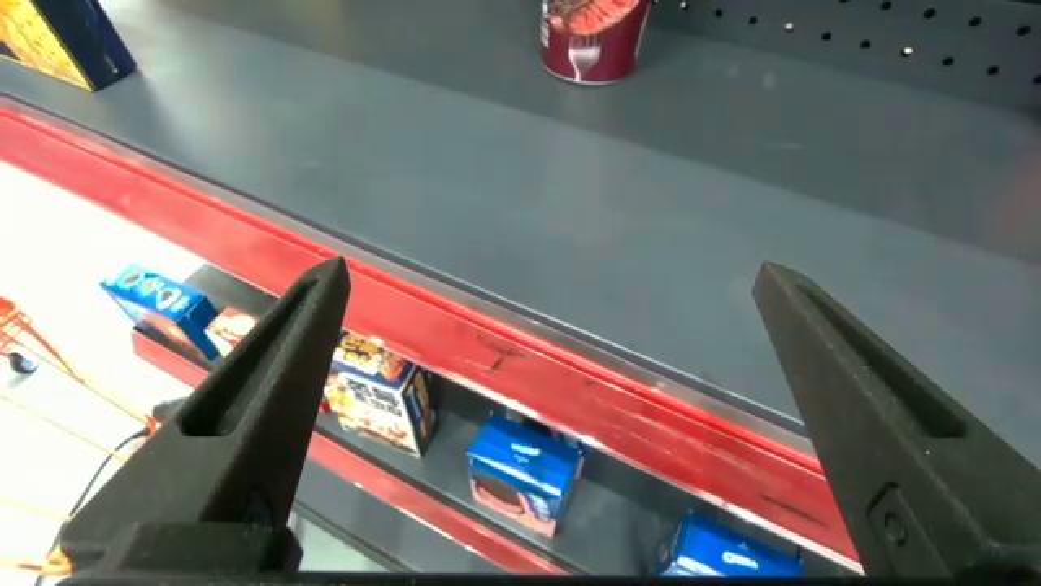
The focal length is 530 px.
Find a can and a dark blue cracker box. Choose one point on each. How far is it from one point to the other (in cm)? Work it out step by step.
Can: at (591, 26), depth ≈ 34.9 cm
Dark blue cracker box: at (526, 464), depth ≈ 45.6 cm
Difference across the image ≈ 32.6 cm
Depth difference = 45.6 - 34.9 = 10.7 cm
Total distance = √(difference across the image² + depth difference²) = √(32.6² + 10.7²) = 34.3 cm
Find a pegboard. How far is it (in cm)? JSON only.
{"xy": [955, 48], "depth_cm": 36.1}
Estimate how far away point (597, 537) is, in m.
0.530
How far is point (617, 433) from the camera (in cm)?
25.6
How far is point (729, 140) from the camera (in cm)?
34.7
